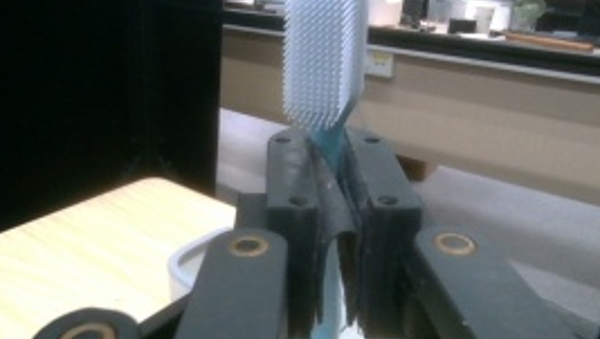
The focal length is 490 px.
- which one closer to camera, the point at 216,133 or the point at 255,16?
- the point at 255,16
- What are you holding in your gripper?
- a light blue brush
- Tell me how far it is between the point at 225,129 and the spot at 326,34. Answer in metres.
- 2.72 m
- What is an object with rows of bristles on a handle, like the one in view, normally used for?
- brushing or scrubbing
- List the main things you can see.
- gripper jaws, bristled brush, wooden tabletop, pale container, cluttered counter
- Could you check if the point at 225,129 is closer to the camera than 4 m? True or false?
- true
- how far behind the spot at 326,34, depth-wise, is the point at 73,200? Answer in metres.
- 1.34 m
